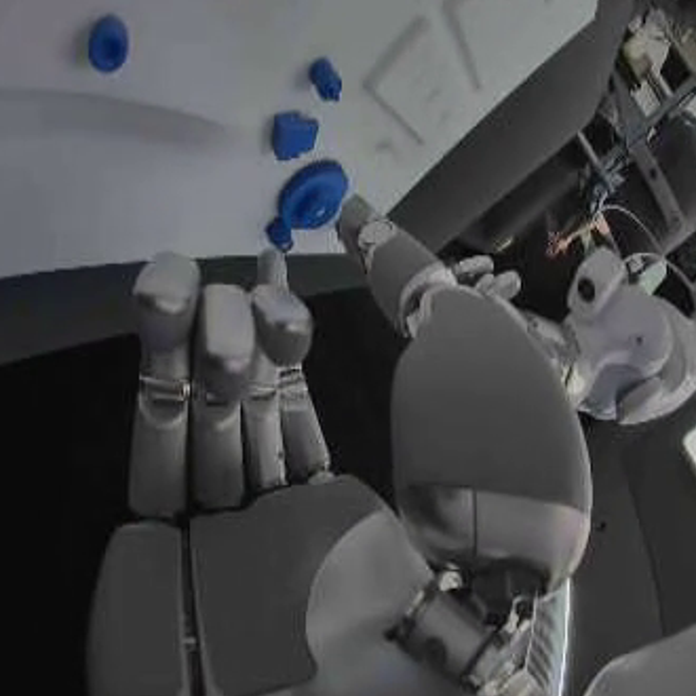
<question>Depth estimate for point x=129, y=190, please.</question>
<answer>11.8 centimetres</answer>
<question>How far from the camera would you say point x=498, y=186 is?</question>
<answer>50.6 centimetres</answer>
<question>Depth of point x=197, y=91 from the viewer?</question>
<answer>9.2 centimetres</answer>
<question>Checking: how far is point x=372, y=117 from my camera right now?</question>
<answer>17.6 centimetres</answer>
